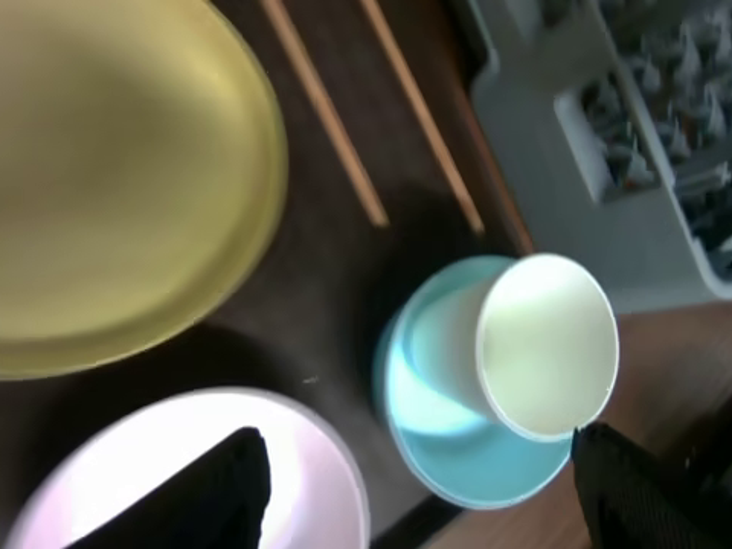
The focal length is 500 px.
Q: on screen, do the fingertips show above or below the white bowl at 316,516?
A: Above
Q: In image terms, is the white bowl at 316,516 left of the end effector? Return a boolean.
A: True
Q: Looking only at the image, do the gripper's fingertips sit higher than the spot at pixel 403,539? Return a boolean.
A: True
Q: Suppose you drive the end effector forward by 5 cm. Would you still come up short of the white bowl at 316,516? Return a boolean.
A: True
